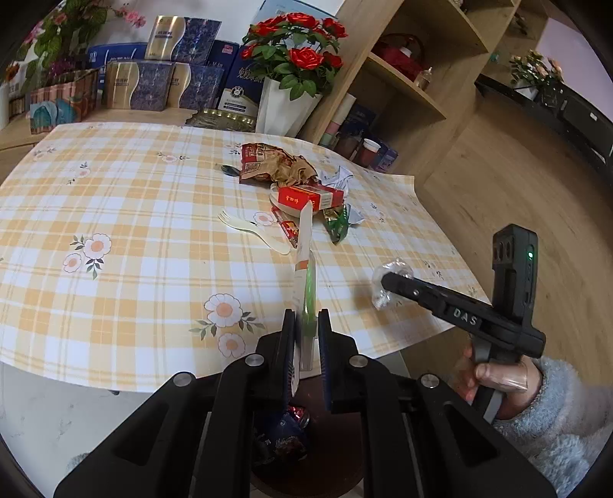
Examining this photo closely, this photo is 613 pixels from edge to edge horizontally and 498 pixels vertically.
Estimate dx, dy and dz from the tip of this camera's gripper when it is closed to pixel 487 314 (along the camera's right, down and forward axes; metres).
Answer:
(0.143, 0.012, 0.009)

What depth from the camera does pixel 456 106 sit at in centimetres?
60.7

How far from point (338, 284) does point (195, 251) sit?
196mm

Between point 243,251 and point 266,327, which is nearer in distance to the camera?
point 266,327

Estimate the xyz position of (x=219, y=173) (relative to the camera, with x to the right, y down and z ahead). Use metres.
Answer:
(-0.151, -0.145, 0.384)

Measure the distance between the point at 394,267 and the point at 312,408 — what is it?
420mm

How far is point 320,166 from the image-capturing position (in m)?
0.60

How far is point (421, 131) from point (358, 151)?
286 mm

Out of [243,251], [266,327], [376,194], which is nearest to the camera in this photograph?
[266,327]

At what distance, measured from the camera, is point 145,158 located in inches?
12.85

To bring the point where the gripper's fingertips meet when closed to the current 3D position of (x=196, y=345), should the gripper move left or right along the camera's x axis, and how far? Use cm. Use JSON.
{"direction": "left", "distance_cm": 10.0}

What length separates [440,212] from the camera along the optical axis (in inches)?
32.12

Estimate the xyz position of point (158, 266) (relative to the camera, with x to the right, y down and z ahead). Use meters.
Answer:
(-0.160, 0.012, 0.223)

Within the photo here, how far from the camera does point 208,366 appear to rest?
18.3cm

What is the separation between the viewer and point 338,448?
380mm

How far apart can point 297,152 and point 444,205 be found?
24.15 inches

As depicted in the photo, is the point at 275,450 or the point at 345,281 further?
the point at 275,450

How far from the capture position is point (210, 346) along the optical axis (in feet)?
0.65

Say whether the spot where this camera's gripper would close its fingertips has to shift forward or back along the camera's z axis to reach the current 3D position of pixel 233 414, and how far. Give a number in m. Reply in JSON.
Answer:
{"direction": "back", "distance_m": 0.082}

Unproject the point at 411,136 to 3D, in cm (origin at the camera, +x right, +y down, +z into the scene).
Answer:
(43.3, -48.0, 80.0)

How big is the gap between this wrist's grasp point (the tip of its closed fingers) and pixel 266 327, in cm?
12.1

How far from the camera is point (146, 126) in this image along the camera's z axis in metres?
0.40

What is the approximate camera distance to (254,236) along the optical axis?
1.040ft

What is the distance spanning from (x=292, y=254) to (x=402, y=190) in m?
0.67

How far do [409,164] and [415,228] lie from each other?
1.218 ft

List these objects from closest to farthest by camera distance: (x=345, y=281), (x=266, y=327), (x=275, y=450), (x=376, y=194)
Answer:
1. (x=266, y=327)
2. (x=345, y=281)
3. (x=275, y=450)
4. (x=376, y=194)

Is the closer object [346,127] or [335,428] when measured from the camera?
[335,428]
